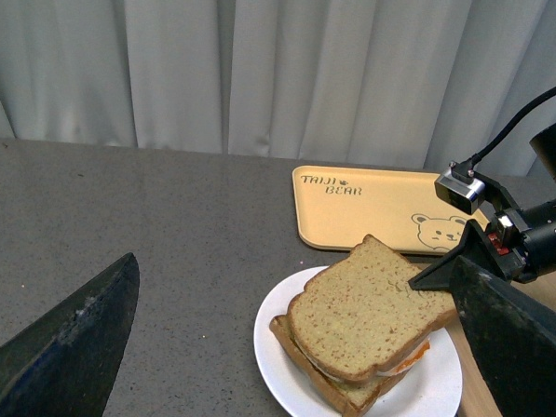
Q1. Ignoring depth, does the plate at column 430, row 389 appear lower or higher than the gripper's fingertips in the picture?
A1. lower

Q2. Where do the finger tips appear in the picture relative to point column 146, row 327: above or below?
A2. above

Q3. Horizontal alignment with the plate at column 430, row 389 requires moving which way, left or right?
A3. right

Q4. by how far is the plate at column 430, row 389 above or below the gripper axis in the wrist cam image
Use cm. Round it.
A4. down by 25 cm

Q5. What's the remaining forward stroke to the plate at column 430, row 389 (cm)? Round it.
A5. approximately 13 cm

